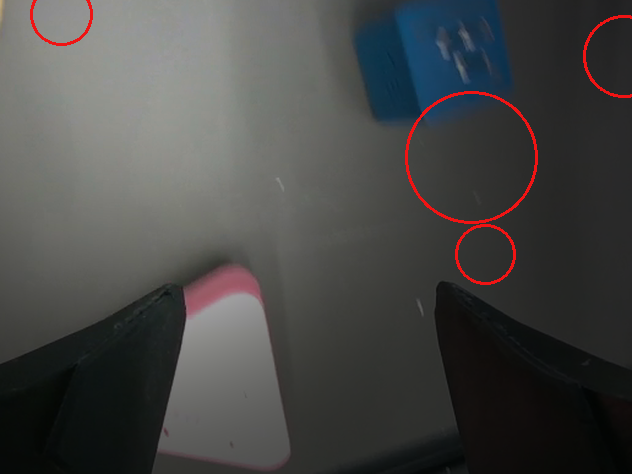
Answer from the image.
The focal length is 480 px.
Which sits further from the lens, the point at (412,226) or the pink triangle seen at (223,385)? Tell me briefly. The point at (412,226) is further.
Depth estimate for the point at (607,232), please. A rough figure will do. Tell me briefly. I'd say 402 mm.
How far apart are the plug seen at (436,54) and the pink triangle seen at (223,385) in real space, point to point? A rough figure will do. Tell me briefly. I get 214 mm.
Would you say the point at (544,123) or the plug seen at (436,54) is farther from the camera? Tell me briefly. That's the point at (544,123).
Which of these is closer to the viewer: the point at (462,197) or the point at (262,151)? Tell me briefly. The point at (262,151).
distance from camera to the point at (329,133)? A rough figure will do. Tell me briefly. 299 mm.
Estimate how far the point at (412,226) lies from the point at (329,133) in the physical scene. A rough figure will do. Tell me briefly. It's about 91 mm.
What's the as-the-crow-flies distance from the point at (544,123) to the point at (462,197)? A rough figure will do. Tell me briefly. About 85 mm, straight-line.
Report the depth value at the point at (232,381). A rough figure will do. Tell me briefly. Around 274 mm.
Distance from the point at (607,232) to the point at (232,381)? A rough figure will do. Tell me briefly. About 330 mm apart.
